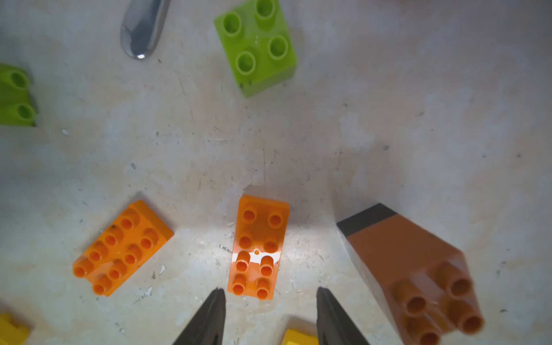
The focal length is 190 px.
Query: How far must I push the gripper forward so the fingertips line up with the lime green brick at 251,28? (in mm) Answer in a sentence.
Result: The lime green brick at 251,28 is 51 mm ahead.
Query: Which way should I jog the tool to line it up with the lime green brick at 251,28, left or right? Tell me briefly.
Result: Left for the lime green brick at 251,28.
Query: What vertical offset, in the gripper frame, lies between the lime green brick at 251,28 and the gripper's approach axis? (in mm) Answer in a sentence.
Result: Jog 108 mm up.
